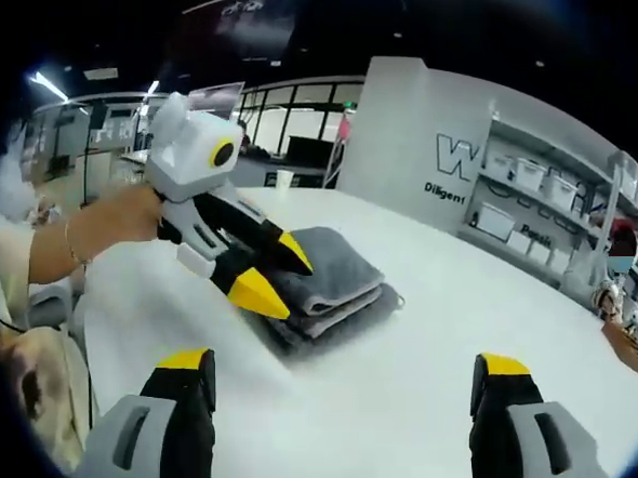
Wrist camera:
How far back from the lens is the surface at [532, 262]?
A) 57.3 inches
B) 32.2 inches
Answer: A
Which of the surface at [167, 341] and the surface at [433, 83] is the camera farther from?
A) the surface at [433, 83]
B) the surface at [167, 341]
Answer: A
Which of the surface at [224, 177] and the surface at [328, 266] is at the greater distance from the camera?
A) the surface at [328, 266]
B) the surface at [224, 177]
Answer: A
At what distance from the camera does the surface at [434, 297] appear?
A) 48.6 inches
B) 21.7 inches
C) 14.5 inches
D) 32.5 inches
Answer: C
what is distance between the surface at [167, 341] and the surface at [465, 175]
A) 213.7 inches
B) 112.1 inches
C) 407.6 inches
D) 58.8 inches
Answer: B
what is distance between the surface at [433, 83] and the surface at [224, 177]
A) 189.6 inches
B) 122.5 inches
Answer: B
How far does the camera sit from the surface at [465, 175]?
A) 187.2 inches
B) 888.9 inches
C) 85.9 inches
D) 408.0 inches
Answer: C
